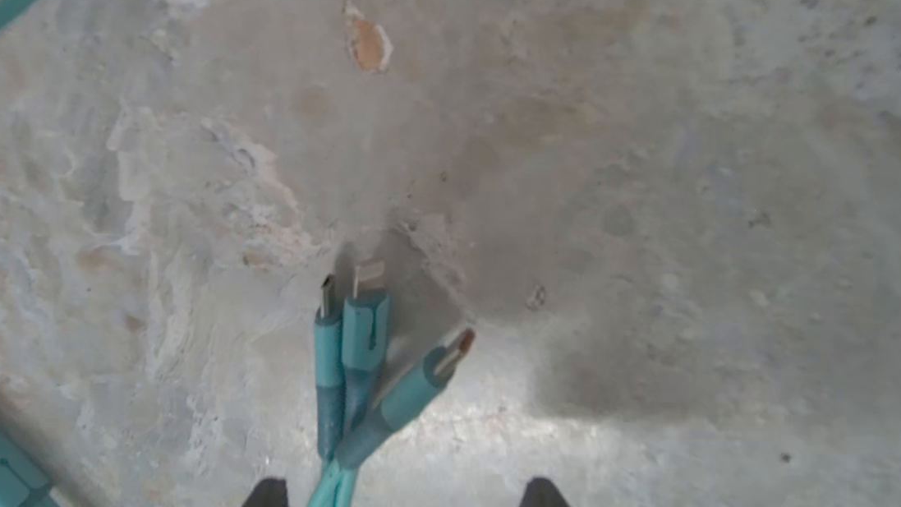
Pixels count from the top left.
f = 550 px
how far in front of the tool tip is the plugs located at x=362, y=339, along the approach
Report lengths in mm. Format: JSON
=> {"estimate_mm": 24}
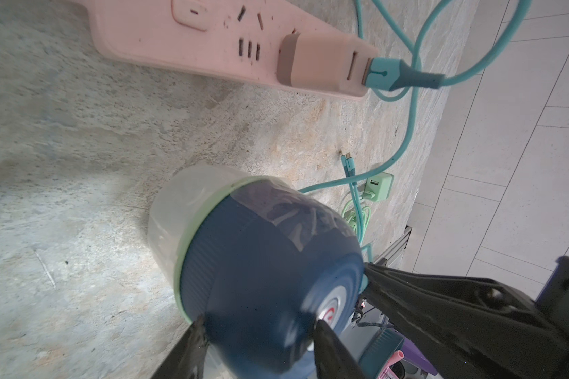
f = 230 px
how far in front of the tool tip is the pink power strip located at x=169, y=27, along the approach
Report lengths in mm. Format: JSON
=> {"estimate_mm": 58}
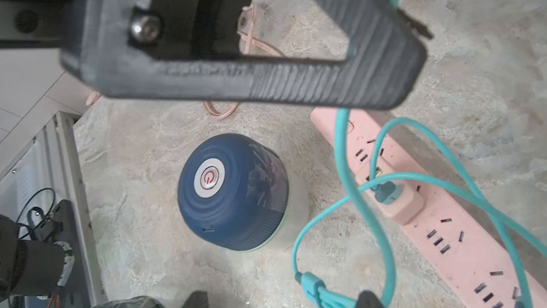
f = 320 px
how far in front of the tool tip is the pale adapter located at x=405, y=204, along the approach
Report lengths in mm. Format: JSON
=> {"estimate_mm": 110}
